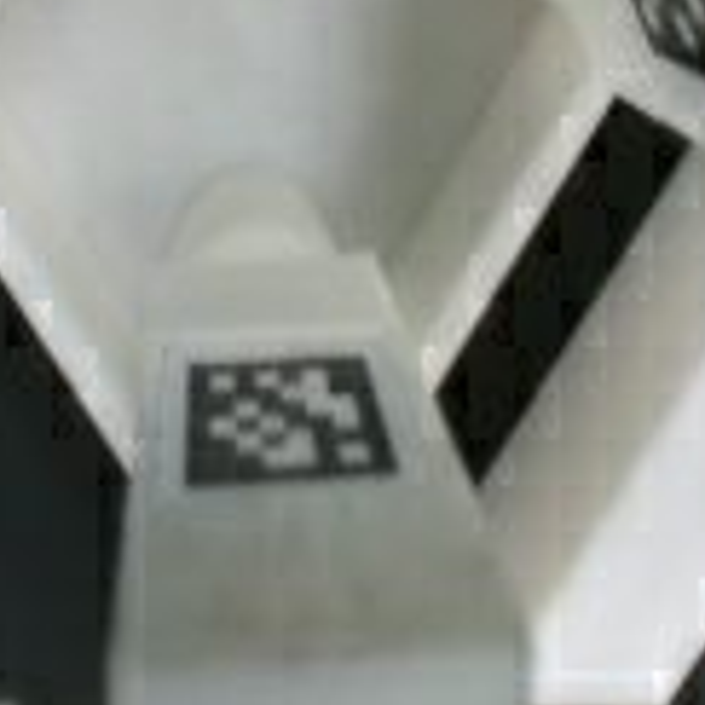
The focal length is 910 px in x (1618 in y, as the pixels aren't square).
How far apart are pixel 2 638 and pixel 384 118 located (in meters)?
0.086

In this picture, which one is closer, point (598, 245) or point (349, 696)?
point (349, 696)

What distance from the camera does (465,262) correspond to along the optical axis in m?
0.133

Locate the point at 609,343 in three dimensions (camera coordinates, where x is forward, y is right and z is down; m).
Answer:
(0.151, 0.040, -0.001)

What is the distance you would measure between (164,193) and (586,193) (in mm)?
72

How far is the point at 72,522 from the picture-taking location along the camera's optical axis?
158mm

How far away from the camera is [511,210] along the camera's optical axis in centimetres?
12.9

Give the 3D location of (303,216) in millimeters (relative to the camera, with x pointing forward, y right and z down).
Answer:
(145, -8, -12)

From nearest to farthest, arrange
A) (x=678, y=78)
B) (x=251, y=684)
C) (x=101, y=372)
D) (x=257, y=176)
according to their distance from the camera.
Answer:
(x=251, y=684) < (x=678, y=78) < (x=101, y=372) < (x=257, y=176)

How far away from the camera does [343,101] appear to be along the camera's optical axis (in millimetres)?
150

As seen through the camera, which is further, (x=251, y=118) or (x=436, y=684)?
(x=251, y=118)

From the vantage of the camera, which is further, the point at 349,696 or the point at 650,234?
the point at 650,234

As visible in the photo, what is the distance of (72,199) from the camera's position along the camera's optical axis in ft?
0.480

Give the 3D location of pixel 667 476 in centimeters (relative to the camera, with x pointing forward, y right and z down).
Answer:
(13.8, 4.5, 1.0)

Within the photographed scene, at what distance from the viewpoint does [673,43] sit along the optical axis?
0.100 meters

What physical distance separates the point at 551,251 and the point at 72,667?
0.312 ft

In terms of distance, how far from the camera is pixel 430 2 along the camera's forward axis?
0.150 m

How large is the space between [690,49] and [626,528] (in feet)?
0.172

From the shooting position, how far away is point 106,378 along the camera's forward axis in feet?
0.414

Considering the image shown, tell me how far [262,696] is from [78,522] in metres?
0.105

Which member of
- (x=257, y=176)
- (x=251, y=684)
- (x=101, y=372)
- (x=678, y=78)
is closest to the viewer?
(x=251, y=684)

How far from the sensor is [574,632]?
0.140 meters

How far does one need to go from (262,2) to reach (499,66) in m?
0.039
